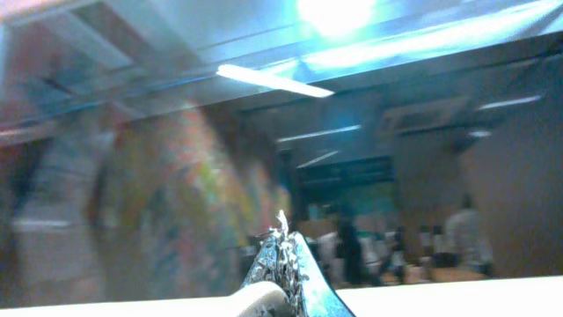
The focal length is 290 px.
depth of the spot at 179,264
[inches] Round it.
Approximately 68 inches.
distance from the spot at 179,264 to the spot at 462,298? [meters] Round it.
approx 1.63 meters
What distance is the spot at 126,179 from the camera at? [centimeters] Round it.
That's 156 centimeters.
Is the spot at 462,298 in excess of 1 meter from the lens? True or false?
False.
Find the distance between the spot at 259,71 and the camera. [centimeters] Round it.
It's about 250 centimeters away.
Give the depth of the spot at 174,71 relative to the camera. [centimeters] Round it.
Estimated at 231 centimeters.
